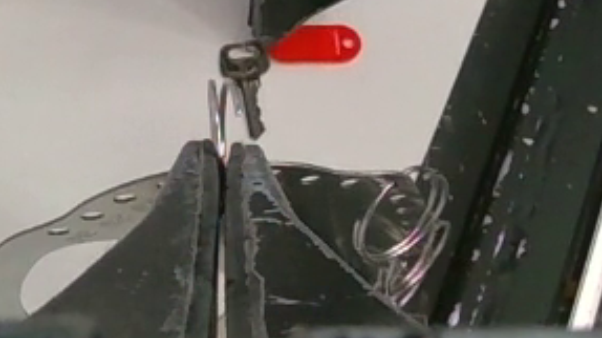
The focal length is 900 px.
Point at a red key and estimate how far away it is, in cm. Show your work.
Location: (317, 45)
Edges: (271, 47), (359, 42)
Size in pixels = sqrt((359 - 271)^2 + (47 - 42)^2) = 88 px
True size: about 4.5 cm
Depth = focal length * true size / size in pixels = 900 * 4.5 / 88 = 46.0 cm
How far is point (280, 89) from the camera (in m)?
0.453
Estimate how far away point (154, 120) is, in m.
0.443
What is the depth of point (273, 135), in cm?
44.1
